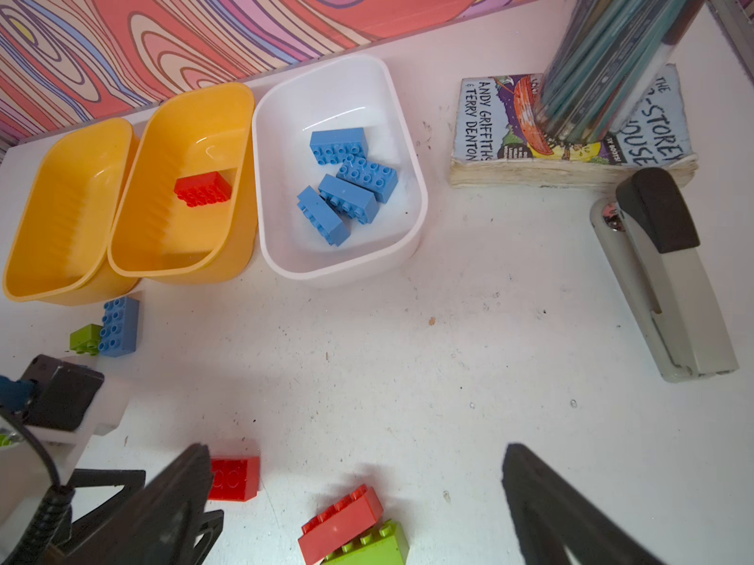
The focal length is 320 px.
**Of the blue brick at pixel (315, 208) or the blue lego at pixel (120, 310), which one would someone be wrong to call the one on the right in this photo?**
The blue lego.

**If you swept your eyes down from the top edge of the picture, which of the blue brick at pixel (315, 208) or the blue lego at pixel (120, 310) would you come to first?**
The blue brick.

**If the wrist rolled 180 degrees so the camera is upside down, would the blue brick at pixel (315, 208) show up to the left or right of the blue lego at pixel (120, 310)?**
Left.

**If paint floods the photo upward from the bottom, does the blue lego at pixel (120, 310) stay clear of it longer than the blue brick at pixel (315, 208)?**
No.

